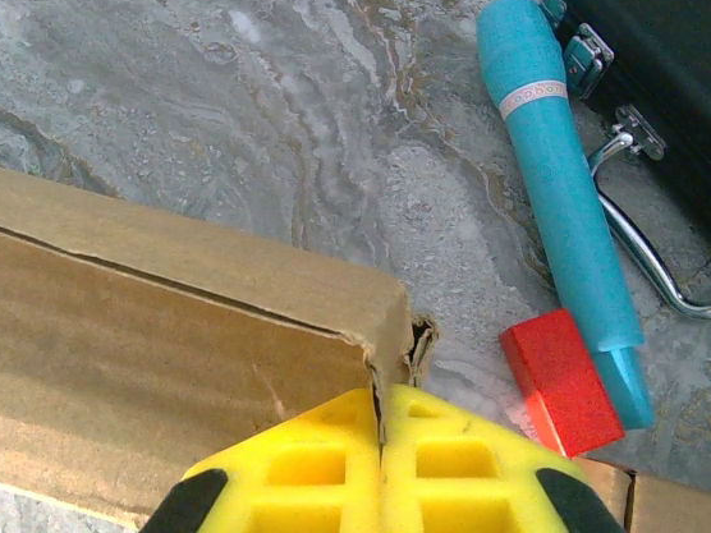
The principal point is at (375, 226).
Report the vector from the camera to the teal tube as three numbers in cm, with axes x right, y down, z forward.
Answer: (9.3, -2.6, 25.2)
